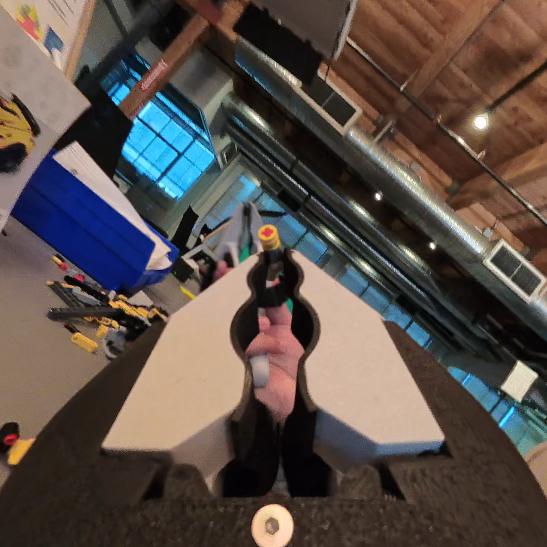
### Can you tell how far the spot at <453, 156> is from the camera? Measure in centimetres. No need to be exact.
403

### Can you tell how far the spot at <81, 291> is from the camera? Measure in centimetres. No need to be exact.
42

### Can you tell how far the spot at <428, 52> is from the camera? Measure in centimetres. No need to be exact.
319

